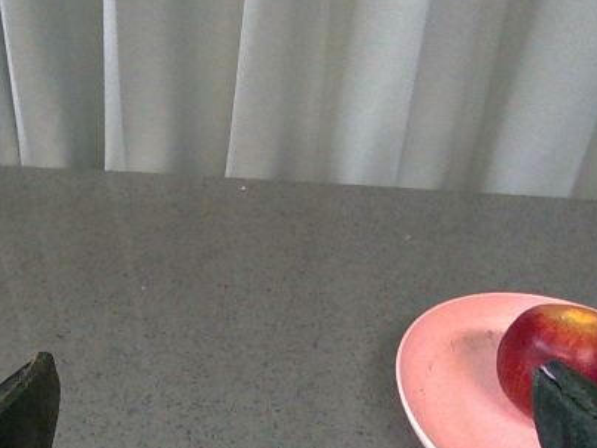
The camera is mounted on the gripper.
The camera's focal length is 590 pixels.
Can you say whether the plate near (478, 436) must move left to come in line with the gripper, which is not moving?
yes
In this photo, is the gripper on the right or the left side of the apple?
left
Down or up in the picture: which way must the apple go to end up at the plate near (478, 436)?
down
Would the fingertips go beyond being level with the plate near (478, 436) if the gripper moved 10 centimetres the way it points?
no
